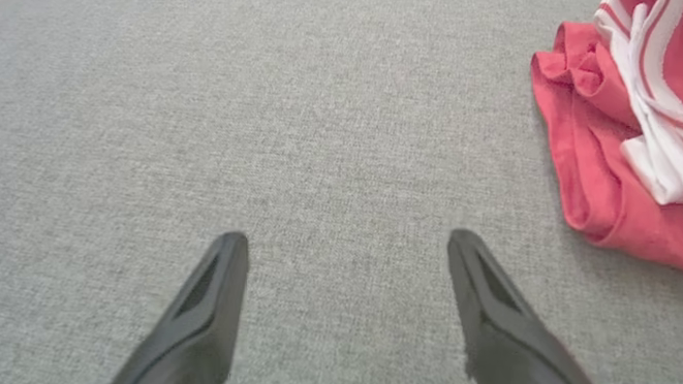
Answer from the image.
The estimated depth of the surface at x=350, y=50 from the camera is 25.7 centimeters.
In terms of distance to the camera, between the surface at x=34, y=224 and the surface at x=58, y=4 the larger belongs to the surface at x=58, y=4.
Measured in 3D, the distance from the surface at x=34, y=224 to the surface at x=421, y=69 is 17.4 centimeters.
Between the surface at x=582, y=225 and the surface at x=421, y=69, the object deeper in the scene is the surface at x=421, y=69.
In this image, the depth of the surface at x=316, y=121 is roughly 21.1 centimeters.
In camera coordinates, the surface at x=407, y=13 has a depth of 29.4 centimeters.
